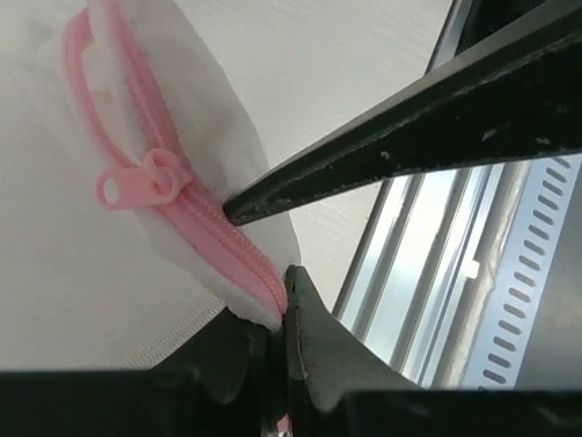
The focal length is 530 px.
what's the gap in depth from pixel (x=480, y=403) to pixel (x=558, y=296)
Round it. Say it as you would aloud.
thirty-two centimetres
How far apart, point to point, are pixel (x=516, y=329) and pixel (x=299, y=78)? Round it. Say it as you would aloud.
twenty-one centimetres
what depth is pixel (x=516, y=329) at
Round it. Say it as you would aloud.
thirty-four centimetres
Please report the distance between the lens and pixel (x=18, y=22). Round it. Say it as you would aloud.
twenty-six centimetres
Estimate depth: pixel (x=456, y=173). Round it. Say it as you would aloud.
thirty-four centimetres
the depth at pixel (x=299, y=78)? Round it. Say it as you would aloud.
thirty-one centimetres
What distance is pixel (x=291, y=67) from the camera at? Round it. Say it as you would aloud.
thirty-one centimetres
